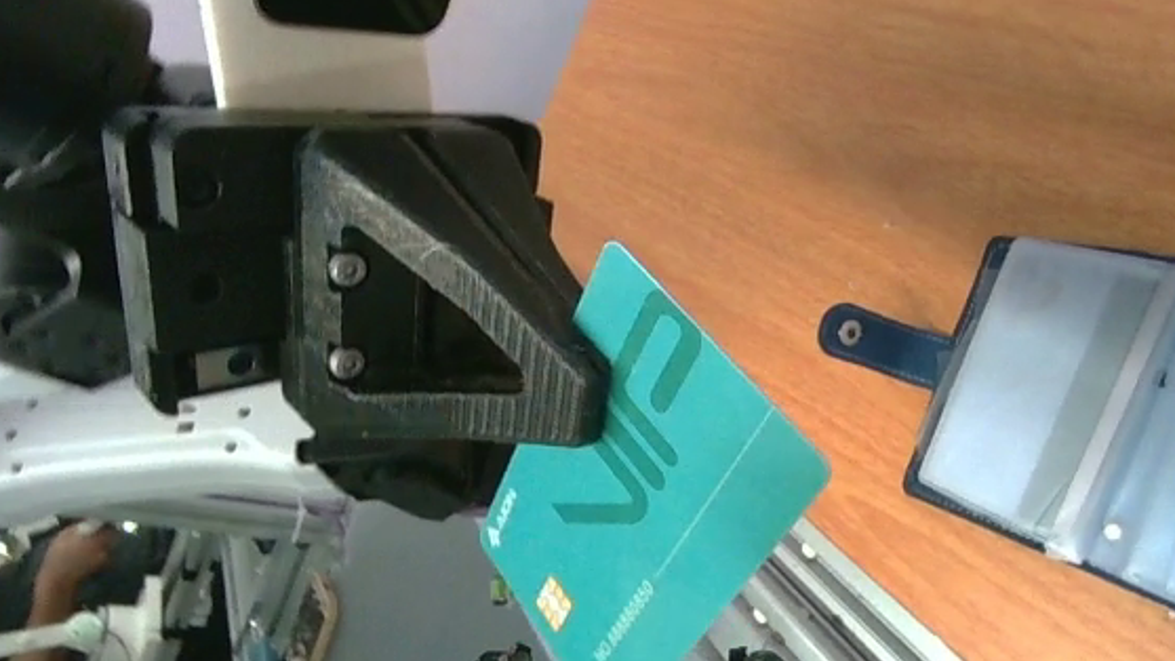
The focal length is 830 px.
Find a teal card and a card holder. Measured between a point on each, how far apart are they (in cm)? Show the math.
Teal card: at (632, 535), depth ≈ 14.6 cm
Card holder: at (1114, 424), depth ≈ 25.6 cm
Offset in the image plane ≈ 15.3 cm
Depth offset = 25.6 - 14.6 = 11.0 cm
Straight-line distance = √(offset in the image plane² + depth offset²) = √(15.3² + 11.0²) = 18.8 cm
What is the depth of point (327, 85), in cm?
18.1
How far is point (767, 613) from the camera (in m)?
0.361
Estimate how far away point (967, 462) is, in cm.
29.1
